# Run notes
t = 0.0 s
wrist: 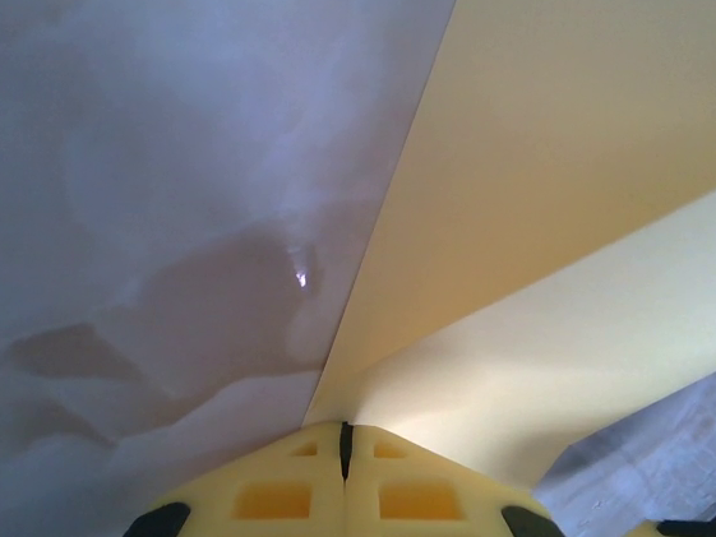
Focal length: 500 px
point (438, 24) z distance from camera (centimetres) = 6.7
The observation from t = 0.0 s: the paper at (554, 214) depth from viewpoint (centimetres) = 9.3
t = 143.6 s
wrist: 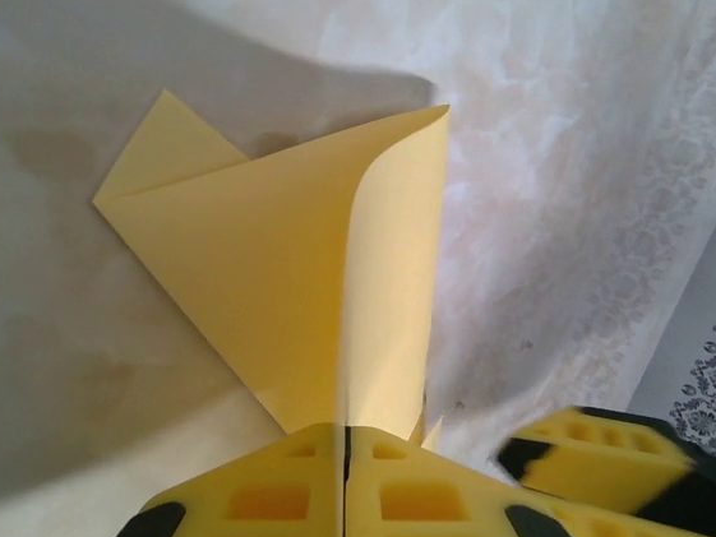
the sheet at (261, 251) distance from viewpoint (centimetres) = 9.3
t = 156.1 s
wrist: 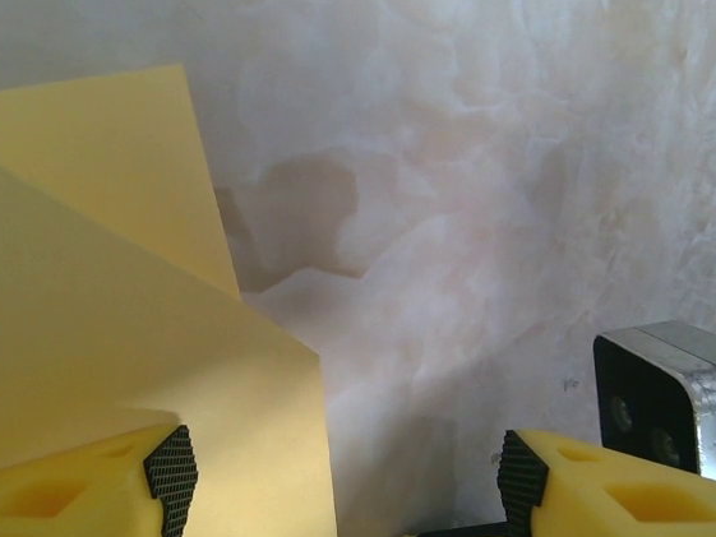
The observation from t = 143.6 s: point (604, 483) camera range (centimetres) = 18.6
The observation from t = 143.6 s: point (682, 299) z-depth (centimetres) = 61.2
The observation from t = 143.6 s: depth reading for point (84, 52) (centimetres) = 6.1
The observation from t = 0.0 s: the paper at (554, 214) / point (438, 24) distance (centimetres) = 4.3
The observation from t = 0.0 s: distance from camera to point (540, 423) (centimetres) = 13.9
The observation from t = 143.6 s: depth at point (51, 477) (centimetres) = 8.0
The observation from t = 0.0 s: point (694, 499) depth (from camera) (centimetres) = 32.3
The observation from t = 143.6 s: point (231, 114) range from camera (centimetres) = 7.9
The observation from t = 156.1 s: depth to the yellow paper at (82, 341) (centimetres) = 7.4
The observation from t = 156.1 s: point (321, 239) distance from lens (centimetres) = 10.8
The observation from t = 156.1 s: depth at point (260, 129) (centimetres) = 9.3
